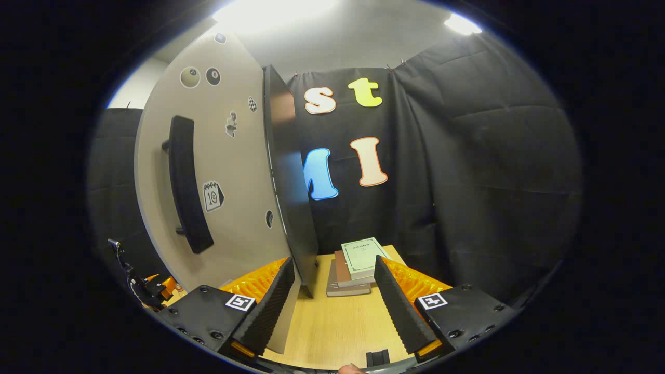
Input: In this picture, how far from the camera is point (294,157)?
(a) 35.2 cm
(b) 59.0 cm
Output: b
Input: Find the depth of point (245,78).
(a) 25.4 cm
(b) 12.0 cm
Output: a
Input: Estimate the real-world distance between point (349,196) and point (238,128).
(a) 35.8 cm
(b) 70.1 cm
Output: b
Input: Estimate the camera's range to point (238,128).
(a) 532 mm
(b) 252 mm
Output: b
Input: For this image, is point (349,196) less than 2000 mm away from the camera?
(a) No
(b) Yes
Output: b
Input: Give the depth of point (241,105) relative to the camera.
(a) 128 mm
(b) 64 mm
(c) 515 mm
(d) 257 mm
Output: d
